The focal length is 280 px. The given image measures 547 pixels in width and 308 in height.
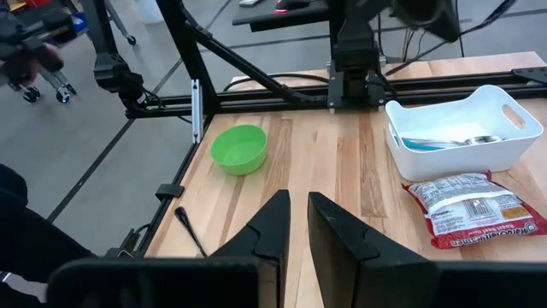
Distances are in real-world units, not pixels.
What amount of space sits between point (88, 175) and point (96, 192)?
241mm

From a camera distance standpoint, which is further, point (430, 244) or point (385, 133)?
point (385, 133)

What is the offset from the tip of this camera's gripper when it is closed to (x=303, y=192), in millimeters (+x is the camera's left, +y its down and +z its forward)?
(-44, 47, 398)

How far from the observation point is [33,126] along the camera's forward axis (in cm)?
272.9

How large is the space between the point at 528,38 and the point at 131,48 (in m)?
4.245

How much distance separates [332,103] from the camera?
0.631m

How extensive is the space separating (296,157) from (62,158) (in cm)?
243.6

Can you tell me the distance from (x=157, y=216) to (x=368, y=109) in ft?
1.660

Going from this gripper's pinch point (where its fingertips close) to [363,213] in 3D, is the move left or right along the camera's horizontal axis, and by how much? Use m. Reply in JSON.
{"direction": "right", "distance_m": 0.136}

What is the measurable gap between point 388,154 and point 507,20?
282.1cm

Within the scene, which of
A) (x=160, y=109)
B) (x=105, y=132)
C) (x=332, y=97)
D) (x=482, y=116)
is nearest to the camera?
(x=482, y=116)

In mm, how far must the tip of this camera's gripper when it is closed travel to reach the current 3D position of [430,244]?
376

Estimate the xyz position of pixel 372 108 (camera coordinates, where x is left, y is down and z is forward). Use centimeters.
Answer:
(-22.3, -10.9, 62.8)

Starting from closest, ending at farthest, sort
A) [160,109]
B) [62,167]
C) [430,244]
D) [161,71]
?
[430,244] → [160,109] → [62,167] → [161,71]

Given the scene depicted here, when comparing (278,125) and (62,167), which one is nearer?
(278,125)

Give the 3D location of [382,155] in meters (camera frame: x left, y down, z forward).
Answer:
(-0.208, -0.002, 0.530)

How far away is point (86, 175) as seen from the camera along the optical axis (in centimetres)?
202.6

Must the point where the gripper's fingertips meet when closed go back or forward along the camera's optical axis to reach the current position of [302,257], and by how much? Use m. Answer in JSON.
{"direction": "forward", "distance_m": 0.315}

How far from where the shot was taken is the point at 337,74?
0.708 meters

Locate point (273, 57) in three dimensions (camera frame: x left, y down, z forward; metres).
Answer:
(0.002, -0.960, 2.691)

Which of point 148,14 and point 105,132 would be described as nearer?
point 105,132

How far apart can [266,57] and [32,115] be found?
2565mm

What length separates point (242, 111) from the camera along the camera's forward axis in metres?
0.717

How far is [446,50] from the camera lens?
2211 mm

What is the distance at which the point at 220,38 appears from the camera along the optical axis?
331.7 cm

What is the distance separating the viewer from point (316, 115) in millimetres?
651

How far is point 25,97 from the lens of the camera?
121.64 inches
